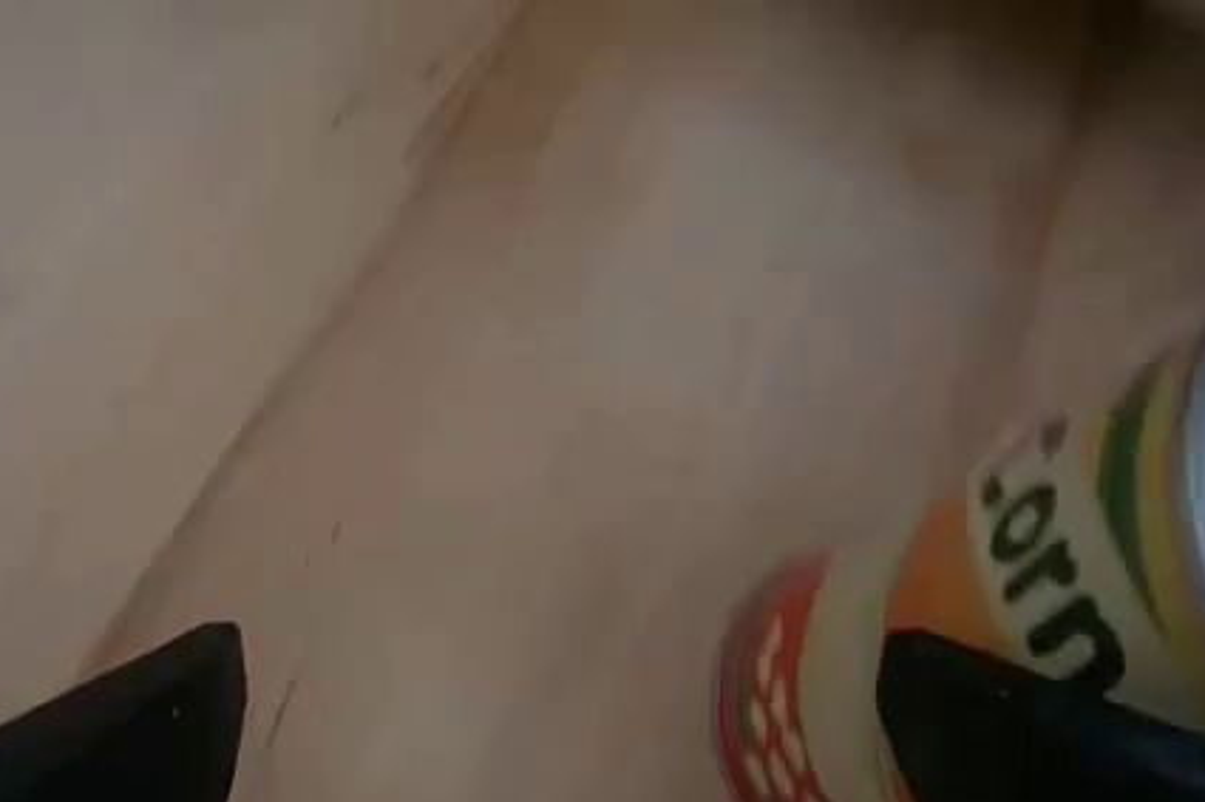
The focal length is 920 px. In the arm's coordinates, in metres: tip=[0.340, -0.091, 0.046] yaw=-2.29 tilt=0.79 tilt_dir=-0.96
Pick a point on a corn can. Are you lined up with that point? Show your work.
Corn can: pixel (1058, 653)
Spot straight below the gripper: (492, 747)
Gap right in the picture ≈ 0.040 m
Gap up in the picture ≈ -0.003 m
Picture right, in the arm's axes = (cos(yaw), sin(yaw)) = (cos(-2.29), sin(-2.29)) = (-0.659, -0.752)
Picture up, in the arm's axes = (-sin(yaw), cos(yaw)) = (0.752, -0.659)
Move = gap right × picture right + gap up × picture up = 0.040 × (-0.659, -0.752) + (-0.003) × (0.752, -0.659) = (-0.029, -0.028) m
Target = tip + move = (0.340, -0.091) + (-0.029, -0.028) = (0.311, -0.119) m
Distance to move = √((-0.029)² + (-0.028)²) = 0.040 m
Lined up (within 0.02 m)? 0.040 ≥ 0.02, so no
